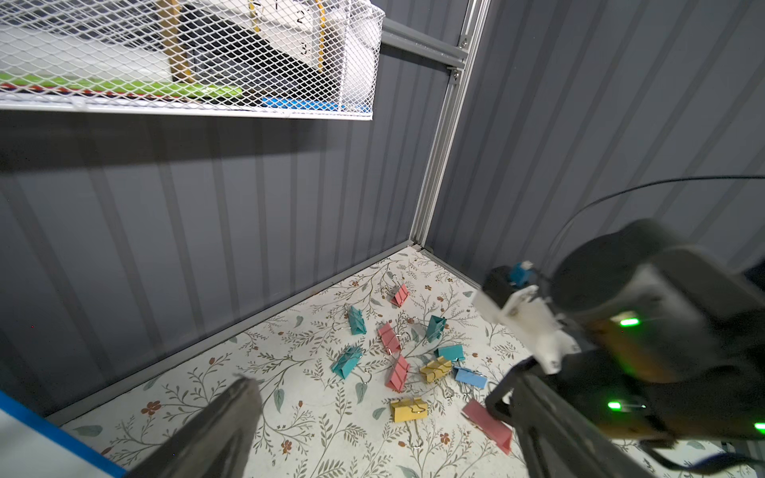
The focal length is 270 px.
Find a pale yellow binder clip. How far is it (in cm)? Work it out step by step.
Position in the image: (407, 409)
Endpoints: (391, 412), (427, 406)
Size in pixels = √((427 − 391)² + (412 − 406)²) = 36 px
Physical size ≈ 5.4 cm
Distance from the camera = focal length × physical size ÷ size in pixels = 270 × 5.4 ÷ 36 = 40.5 cm
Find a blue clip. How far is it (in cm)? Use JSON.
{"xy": [436, 324], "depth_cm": 49.2}
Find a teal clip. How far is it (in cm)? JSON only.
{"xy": [346, 362], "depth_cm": 42.7}
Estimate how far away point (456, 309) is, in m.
0.592
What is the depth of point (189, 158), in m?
0.327
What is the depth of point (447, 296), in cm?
62.2
